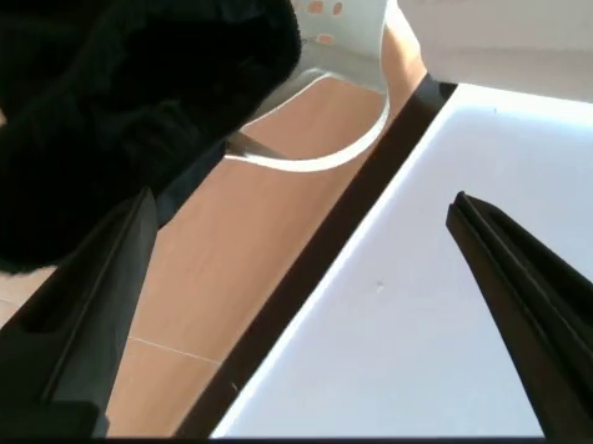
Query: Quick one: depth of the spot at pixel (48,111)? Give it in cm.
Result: 21.8 cm.
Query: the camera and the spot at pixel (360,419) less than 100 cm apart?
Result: Yep.
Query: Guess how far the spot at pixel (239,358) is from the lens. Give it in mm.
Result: 926 mm.
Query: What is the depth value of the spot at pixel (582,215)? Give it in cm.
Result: 65.4 cm.
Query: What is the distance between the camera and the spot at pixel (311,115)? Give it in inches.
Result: 32.2 in.
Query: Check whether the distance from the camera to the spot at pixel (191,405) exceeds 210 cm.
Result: Nope.
